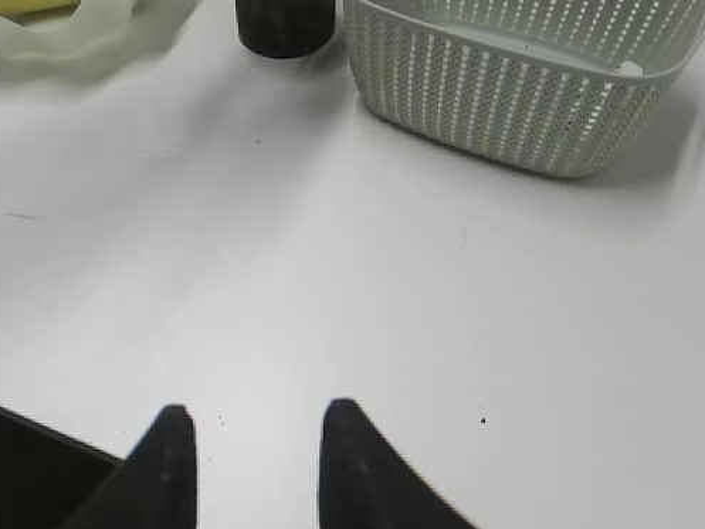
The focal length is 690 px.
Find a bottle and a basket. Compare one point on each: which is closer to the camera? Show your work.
Bottle: at (280, 29), depth ≈ 50.6 cm
Basket: at (541, 85), depth ≈ 37.9 cm
Comparison: 37.9 < 50.6
Answer: basket
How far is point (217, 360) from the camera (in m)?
0.382
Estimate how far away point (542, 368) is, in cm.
36.7
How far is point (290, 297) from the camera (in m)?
0.402
